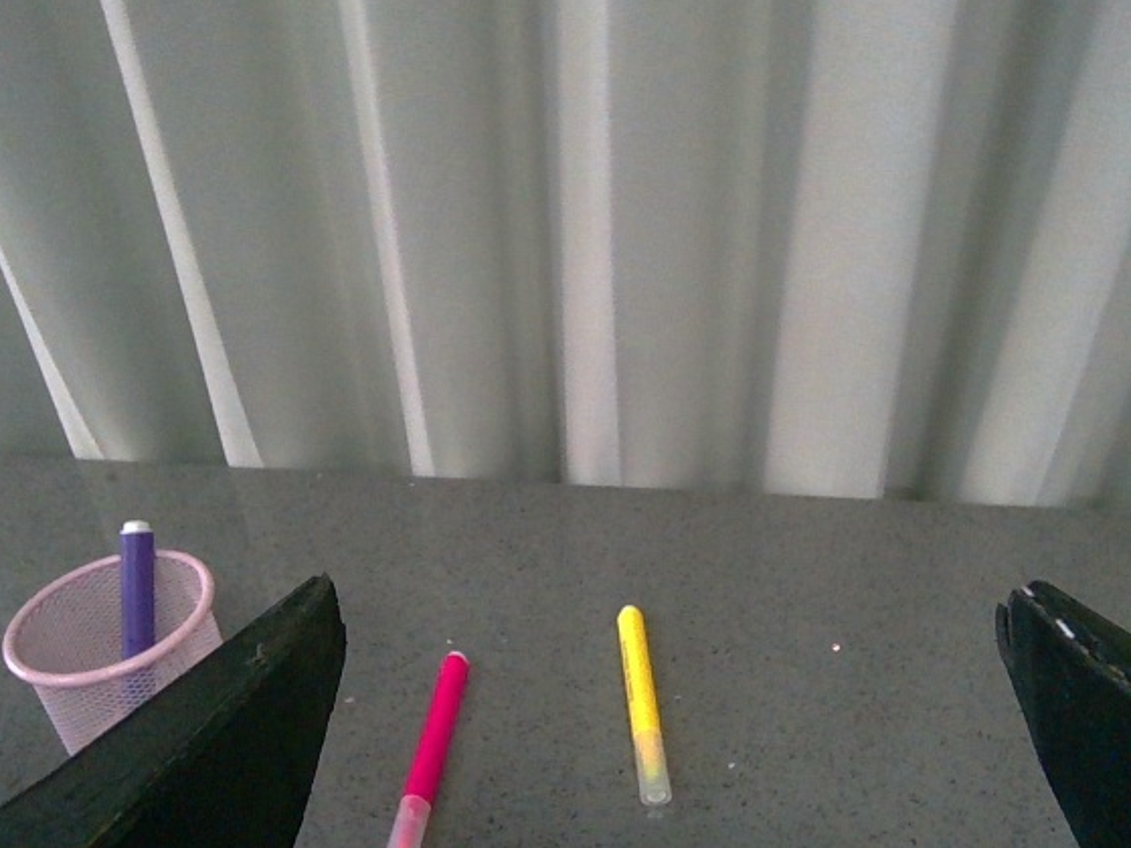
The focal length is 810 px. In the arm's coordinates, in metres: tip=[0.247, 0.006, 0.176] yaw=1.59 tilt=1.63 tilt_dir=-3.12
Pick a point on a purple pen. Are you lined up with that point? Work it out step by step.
Purple pen: at (136, 535)
Spot straight below the gripper: below the image
Offset right in the image ≈ -0.242 m
Offset up in the image ≈ 0.252 m
Image right, in the arm's axes = (cos(yaw), sin(yaw)) = (cos(1.59), sin(1.59)) = (-0.019, 1.000)
Image up, in the arm's axes = (-sin(yaw), cos(yaw)) = (-1.000, -0.019)
Move = offset right × image right + offset up × image up = -0.242 × (-0.019, 1.000) + 0.252 × (-1.000, -0.019) = (-0.247, -0.247) m
New position = tip + move = (0.247, 0.006) + (-0.247, -0.247) = (0.000, -0.241) m
Distance to move = √((-0.247)² + (-0.247)²) = 0.349 m
Lined up (within 0.02 m)? 0.349 ≥ 0.02, so no
